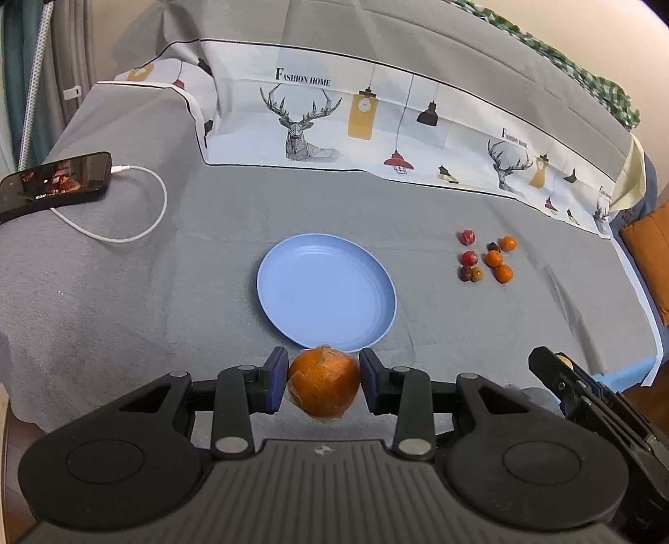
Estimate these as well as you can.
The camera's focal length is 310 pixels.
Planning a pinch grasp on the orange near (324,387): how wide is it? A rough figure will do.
3 cm
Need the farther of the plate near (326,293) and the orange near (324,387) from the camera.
the plate
